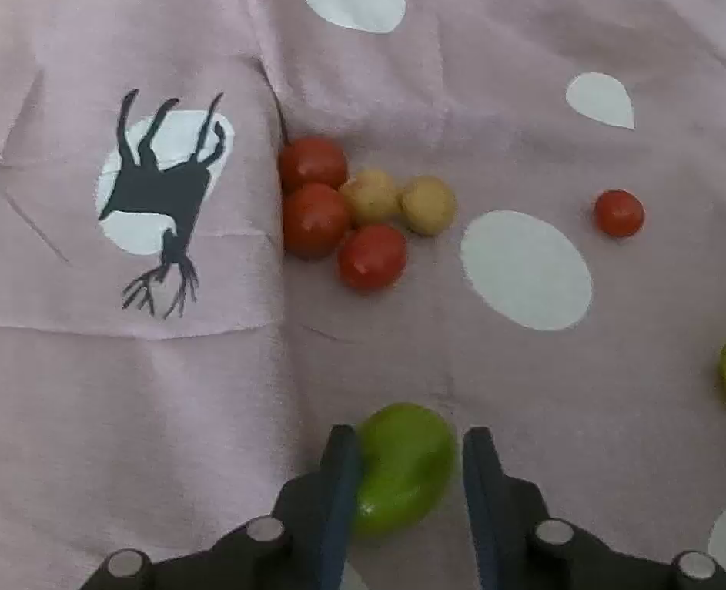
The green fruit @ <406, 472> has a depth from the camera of 12.1 centimetres.
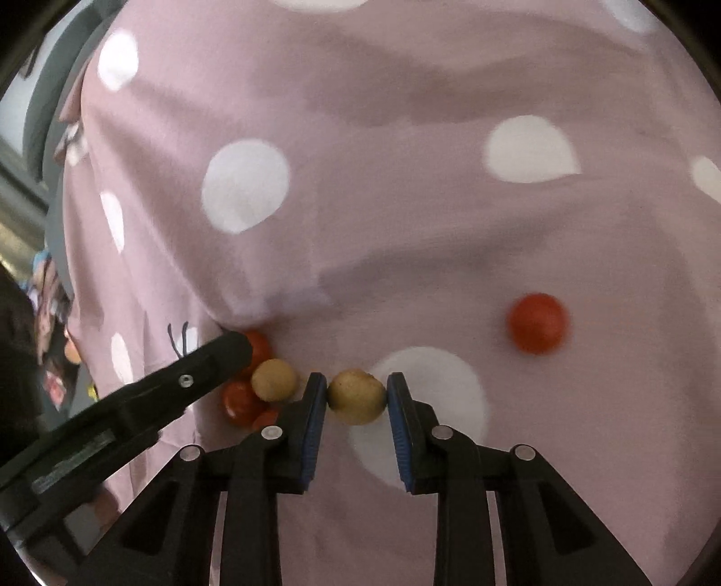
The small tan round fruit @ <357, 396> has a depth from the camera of 10.8 centimetres.
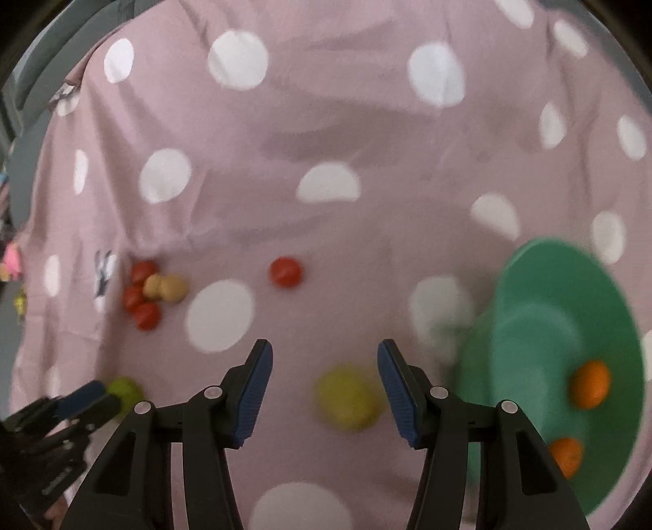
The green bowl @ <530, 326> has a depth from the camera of 16.5 centimetres.
